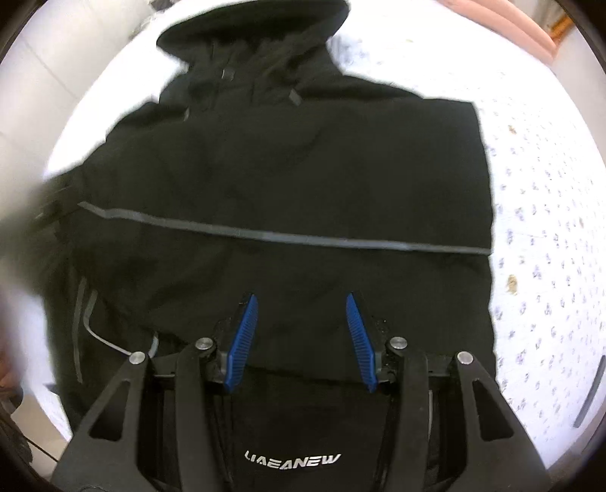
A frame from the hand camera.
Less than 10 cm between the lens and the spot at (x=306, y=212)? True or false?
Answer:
false
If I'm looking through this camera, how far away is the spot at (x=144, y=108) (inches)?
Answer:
9 in from the camera.
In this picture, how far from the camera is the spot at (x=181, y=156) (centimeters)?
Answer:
I'd estimate 20 cm.
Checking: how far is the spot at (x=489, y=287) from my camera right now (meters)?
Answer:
That's 0.14 m.
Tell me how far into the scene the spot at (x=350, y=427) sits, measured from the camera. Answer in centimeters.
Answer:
Roughly 14 cm.
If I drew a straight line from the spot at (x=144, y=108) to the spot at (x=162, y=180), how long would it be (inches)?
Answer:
I get 6 in.
